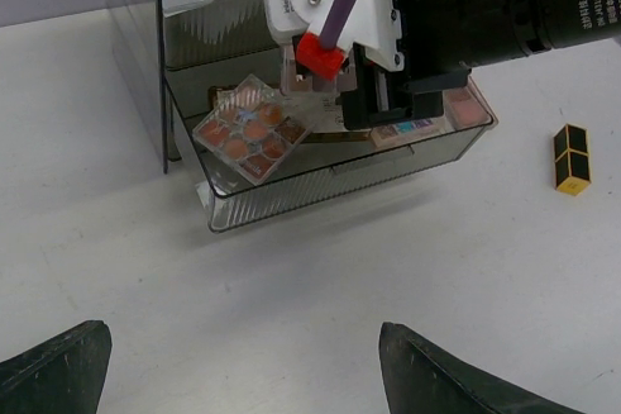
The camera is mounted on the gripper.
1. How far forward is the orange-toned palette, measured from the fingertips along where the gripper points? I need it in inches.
9.9 in.
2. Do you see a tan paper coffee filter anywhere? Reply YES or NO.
NO.
